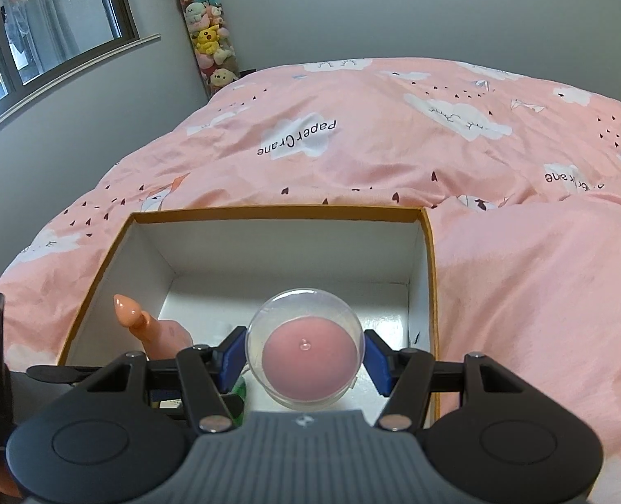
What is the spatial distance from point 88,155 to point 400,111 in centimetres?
144.7

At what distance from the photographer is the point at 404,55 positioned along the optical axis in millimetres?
1585

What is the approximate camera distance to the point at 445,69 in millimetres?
812

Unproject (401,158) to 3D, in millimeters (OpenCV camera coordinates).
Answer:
(141, -146, 445)

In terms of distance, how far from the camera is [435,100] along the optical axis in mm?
599

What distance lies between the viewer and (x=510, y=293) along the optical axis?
0.217 metres

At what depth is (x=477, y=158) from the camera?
440mm

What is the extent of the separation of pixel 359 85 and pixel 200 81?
5.897 ft

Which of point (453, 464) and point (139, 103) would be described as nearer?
point (453, 464)

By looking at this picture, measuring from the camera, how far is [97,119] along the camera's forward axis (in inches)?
46.04

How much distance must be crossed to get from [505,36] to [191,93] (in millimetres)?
2107

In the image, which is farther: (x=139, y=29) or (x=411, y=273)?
(x=139, y=29)

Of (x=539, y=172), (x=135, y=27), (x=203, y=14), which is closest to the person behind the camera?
(x=539, y=172)

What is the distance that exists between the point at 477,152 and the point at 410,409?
518mm

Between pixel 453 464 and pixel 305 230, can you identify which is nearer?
pixel 453 464

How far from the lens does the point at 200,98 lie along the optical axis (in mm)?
1896

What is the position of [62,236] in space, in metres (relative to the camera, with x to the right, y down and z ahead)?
(-0.461, -0.033, 0.431)

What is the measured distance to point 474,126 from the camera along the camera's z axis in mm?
538

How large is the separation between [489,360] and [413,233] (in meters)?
0.188

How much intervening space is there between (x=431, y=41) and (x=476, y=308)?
6.337ft

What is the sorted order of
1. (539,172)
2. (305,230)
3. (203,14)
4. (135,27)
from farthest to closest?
(203,14) → (135,27) → (539,172) → (305,230)

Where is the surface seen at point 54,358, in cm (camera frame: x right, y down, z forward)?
(-32.8, 13.3, 27.0)

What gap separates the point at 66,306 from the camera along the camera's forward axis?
31.5 cm
